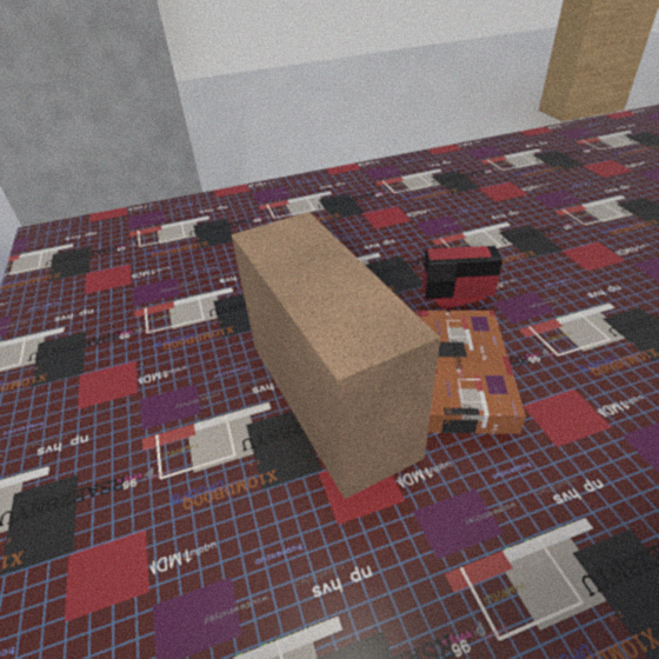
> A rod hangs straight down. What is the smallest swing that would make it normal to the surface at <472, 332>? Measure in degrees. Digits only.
0
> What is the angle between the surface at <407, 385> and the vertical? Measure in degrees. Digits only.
0
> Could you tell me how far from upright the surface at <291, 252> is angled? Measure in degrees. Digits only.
90
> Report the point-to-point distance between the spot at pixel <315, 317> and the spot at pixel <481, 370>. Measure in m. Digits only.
0.160
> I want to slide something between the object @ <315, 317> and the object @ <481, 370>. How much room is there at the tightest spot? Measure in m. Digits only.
0.013
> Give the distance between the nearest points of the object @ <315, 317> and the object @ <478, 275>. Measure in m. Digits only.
0.108
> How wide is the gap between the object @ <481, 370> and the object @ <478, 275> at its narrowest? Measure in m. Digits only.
0.044
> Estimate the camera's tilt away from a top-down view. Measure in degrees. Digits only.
48
